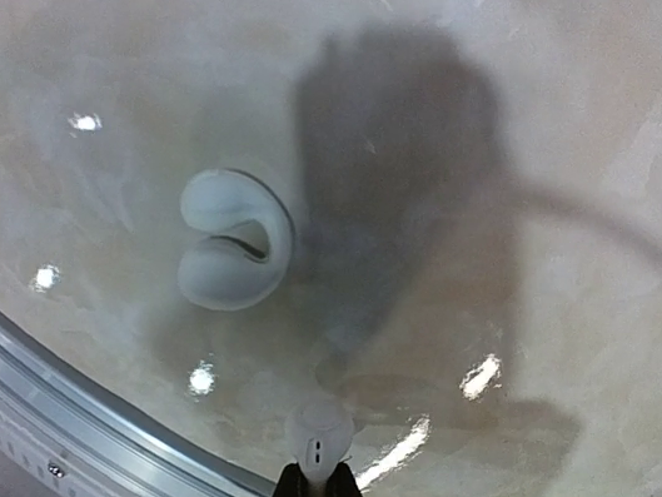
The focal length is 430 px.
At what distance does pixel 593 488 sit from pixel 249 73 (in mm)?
153

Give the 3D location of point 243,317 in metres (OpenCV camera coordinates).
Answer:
(-0.021, 0.016, 0.099)

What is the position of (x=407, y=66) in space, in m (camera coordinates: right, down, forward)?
(0.013, -0.032, 0.069)

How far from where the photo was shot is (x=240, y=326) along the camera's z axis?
0.330 feet

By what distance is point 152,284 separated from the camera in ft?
0.331

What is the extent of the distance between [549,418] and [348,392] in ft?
0.178

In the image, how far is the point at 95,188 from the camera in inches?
3.62

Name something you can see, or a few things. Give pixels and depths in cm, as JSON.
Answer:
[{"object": "hook-shaped white earbud", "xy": [229, 262], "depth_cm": 8.2}, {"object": "tiny white earbud", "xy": [319, 437], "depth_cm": 8.7}]

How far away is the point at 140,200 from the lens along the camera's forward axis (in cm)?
9.1

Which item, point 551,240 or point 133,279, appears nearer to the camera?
point 551,240

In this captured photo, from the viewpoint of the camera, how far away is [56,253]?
0.340ft

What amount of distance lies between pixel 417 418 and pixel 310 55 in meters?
0.088

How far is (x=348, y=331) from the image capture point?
9.5 cm

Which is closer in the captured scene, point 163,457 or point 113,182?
point 113,182

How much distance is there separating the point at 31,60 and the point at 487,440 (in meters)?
0.153

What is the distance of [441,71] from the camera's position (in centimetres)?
6.9

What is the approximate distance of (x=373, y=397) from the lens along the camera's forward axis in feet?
0.336

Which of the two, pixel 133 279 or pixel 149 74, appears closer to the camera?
pixel 149 74
